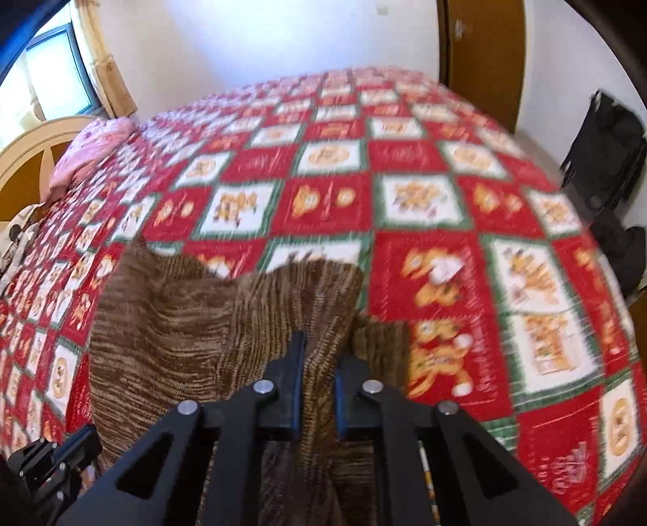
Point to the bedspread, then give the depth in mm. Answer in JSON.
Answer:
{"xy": [445, 161], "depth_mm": 249}

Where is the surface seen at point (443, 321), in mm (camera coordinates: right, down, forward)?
(83, 29, 144)

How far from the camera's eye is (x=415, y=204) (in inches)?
8.31

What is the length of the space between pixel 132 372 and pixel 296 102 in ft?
1.96

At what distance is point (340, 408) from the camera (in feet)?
0.23

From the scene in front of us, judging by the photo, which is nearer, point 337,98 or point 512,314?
point 512,314

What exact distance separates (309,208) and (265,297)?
125mm

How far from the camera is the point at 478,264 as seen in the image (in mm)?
163

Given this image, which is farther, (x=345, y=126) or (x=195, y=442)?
(x=345, y=126)

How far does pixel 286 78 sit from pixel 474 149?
37.47 inches

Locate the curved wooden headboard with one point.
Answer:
(36,149)

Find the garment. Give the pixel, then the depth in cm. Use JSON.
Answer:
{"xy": [182, 324], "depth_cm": 14.6}

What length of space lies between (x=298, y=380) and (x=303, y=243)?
0.14 meters

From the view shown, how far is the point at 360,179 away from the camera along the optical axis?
0.811ft

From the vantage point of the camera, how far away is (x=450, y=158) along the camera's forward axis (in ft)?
0.82

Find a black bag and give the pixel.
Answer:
(606, 149)

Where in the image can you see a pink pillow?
(93, 149)

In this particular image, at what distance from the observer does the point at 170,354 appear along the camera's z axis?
5.24 inches

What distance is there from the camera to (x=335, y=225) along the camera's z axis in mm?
214

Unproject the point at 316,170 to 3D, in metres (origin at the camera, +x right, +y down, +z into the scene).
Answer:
(0.000, -0.123, 0.270)

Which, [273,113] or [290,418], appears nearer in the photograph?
[290,418]

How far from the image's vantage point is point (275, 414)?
6.7 cm
